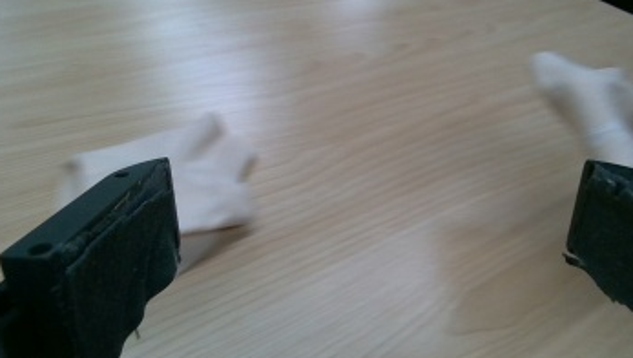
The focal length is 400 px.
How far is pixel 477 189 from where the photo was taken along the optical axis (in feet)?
0.781

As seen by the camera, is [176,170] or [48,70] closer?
[176,170]

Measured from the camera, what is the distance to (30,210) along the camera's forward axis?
20.3cm

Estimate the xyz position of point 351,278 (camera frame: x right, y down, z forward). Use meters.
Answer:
(0.017, 0.047, 0.191)

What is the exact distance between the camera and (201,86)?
28.9 cm

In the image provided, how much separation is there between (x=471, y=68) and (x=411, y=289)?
0.232 metres

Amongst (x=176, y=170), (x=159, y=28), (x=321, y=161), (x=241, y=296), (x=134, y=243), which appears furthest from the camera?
(x=159, y=28)

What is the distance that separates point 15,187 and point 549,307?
0.278 meters

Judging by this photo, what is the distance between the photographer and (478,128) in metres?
0.281

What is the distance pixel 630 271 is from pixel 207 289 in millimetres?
157

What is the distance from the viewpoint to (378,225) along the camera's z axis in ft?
0.701

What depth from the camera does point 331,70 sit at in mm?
319

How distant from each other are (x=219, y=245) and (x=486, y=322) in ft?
0.429

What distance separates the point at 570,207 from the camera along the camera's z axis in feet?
0.767

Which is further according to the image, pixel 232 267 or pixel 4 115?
pixel 4 115

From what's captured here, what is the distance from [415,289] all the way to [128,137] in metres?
0.188

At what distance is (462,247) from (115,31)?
0.318 meters

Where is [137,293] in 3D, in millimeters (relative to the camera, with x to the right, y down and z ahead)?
(-33, 21, 75)

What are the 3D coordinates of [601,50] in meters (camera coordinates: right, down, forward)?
(0.295, -0.133, 0.391)

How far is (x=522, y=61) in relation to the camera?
1.180 ft

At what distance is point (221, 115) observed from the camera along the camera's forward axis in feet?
0.878

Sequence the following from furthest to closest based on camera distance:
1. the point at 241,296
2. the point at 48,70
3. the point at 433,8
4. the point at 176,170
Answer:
the point at 433,8 > the point at 48,70 > the point at 176,170 > the point at 241,296

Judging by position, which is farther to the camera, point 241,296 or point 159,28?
point 159,28
